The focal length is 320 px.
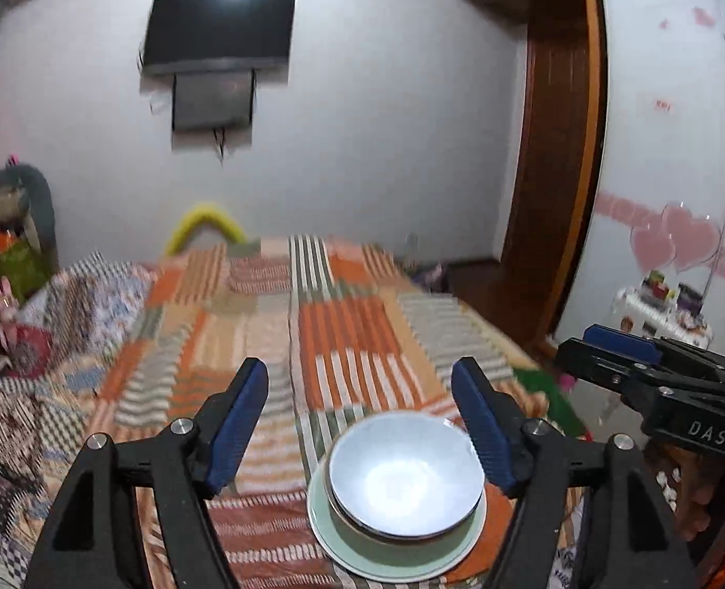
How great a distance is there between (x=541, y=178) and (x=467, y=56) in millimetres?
986

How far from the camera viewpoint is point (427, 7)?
4.380ft

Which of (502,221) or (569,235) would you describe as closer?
(569,235)

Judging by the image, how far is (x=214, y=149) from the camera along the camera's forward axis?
52.33 inches

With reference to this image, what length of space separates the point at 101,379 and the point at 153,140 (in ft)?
3.940

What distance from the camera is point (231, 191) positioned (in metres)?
1.467

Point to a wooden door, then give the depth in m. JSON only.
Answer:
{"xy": [544, 161], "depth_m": 1.824}

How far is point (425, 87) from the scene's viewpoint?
5.283 feet

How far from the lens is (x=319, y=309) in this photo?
23.72 inches

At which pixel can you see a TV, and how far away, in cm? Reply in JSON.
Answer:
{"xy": [218, 36], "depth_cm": 100.7}

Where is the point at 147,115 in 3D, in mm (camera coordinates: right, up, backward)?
(-1029, 839, -1095)

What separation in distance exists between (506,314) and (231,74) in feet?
6.620

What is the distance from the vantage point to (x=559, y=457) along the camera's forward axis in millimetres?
65

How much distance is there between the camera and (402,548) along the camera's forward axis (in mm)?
237

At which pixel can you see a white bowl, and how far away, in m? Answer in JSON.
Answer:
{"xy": [406, 471], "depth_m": 0.297}

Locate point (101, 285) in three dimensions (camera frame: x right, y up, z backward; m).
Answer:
(-0.800, 0.015, -0.746)

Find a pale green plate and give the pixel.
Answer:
[398,557]

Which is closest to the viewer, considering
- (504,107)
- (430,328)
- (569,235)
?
(430,328)

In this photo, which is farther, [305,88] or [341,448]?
[305,88]

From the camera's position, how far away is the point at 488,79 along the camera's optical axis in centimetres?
173.9

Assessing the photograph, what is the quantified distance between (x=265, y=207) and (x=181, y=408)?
1.376 metres
